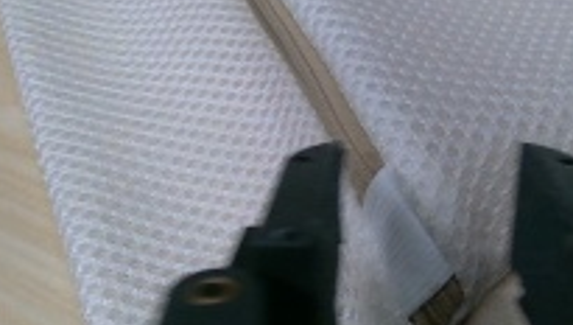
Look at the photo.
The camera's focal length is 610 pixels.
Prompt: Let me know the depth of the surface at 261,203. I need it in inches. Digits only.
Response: 4.9

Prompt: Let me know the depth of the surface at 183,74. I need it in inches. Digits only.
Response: 6.5

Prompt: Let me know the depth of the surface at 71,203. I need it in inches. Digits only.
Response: 5.9

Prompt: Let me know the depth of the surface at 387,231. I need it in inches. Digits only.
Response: 4.0

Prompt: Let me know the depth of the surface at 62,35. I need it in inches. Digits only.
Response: 7.2

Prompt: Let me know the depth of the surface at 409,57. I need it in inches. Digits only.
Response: 5.0

